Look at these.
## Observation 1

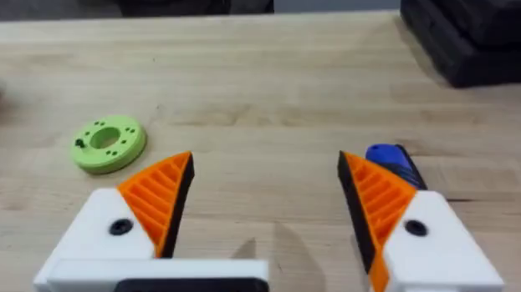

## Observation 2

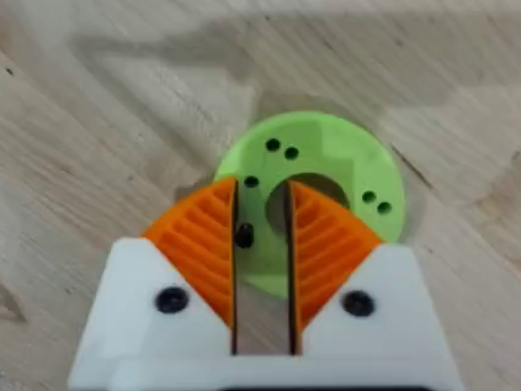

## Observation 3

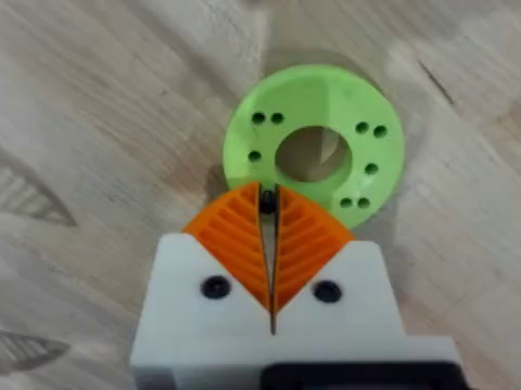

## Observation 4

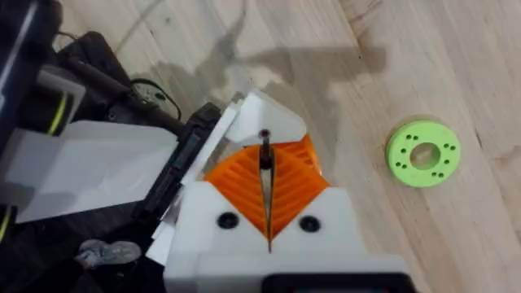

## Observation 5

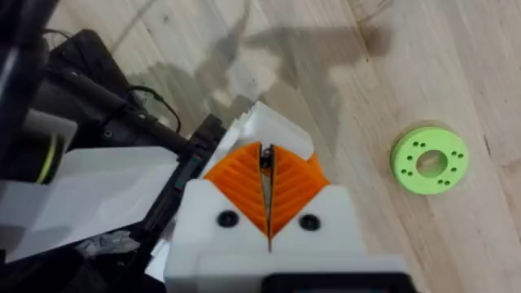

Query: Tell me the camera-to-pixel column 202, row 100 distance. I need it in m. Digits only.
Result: 0.389
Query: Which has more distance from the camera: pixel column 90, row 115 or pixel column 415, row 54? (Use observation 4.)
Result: pixel column 415, row 54
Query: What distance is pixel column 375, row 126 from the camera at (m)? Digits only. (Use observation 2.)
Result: 0.215
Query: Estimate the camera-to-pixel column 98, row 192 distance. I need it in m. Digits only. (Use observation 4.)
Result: 0.179
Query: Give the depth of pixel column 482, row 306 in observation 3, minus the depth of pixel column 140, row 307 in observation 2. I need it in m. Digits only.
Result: 0.135
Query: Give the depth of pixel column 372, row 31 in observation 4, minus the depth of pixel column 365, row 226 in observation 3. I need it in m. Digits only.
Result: 0.137
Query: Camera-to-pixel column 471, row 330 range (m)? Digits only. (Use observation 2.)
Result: 0.238
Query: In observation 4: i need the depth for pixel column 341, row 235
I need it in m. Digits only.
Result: 0.114
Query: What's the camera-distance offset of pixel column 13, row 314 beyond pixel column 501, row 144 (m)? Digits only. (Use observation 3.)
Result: 0.053
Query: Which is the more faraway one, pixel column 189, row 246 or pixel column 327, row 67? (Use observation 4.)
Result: pixel column 327, row 67
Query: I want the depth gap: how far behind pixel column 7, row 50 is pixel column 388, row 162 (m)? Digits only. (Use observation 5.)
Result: 0.313
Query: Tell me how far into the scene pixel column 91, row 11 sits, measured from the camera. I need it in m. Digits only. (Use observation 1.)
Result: 2.782
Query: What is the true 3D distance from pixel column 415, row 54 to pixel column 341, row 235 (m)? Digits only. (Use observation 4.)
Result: 0.335
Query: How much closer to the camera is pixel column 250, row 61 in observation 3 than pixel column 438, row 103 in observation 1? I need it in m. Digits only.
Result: 0.217
